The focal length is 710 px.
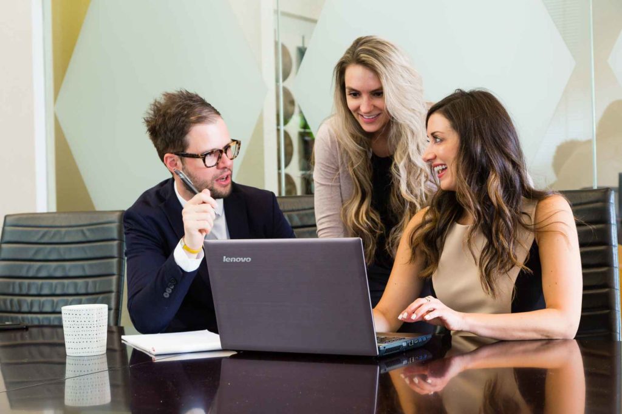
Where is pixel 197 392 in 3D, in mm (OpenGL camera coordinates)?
(-187, -305, -1163)

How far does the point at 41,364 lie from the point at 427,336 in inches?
32.5

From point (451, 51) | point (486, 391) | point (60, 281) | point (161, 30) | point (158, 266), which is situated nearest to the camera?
point (486, 391)

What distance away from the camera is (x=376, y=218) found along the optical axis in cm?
235

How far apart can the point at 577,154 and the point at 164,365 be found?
210 cm

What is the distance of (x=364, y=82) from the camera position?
2.29m

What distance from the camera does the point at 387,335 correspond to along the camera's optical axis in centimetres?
154

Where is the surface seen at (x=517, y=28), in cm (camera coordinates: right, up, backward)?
(87, 76, -299)

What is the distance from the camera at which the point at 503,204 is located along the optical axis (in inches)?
69.8

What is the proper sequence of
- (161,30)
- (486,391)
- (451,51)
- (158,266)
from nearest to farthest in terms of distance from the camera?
(486,391) < (158,266) < (451,51) < (161,30)

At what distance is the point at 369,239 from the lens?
233 centimetres

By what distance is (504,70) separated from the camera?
3.01 meters

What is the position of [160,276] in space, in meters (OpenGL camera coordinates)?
(-0.39, -0.18, -1.81)

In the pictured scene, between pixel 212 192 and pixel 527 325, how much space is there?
975mm

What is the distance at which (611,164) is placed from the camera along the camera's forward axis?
9.27ft

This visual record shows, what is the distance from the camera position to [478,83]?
306 cm

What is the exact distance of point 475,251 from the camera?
1.81 m

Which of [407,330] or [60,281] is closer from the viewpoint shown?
[407,330]

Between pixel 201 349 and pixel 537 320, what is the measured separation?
2.40ft

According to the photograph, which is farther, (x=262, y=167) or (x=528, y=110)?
(x=262, y=167)

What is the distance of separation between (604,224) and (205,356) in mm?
1174

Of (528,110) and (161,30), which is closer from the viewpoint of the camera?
(528,110)

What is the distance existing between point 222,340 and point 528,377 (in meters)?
0.62
